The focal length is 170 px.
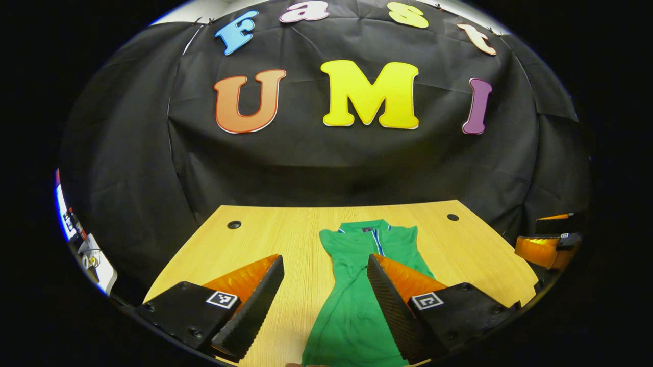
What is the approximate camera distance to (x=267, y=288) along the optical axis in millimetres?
86

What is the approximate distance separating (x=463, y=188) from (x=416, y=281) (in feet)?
2.495

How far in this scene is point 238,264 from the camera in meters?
0.332

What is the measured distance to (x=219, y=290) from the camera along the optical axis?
6.5 centimetres

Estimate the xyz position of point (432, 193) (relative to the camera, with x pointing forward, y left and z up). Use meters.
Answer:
(0.624, -0.484, -0.045)

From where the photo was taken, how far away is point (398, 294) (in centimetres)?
7.1

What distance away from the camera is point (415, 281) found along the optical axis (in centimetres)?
8.2

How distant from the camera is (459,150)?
51.1cm

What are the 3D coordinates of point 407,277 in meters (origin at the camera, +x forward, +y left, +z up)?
(0.089, -0.059, -0.075)

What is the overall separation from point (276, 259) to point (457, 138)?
758 millimetres

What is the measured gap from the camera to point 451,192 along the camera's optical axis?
1.955ft

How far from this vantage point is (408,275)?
91 mm
